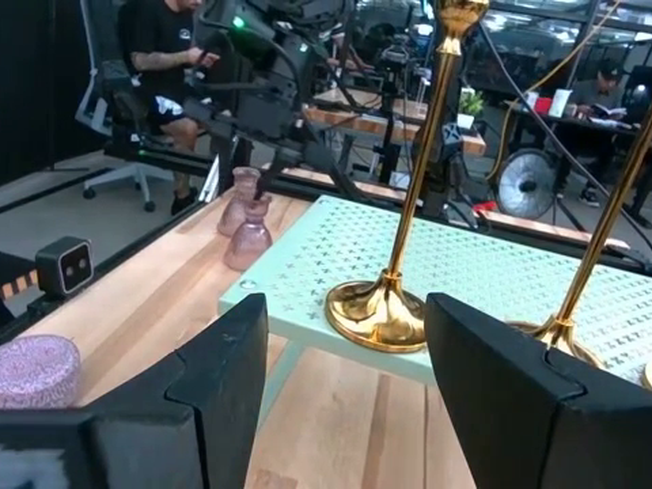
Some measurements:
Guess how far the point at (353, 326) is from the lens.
242 mm
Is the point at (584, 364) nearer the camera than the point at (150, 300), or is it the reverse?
The point at (584, 364)
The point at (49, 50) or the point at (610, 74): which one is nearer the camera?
The point at (49, 50)
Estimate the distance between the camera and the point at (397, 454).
345 mm
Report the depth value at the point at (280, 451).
328 mm
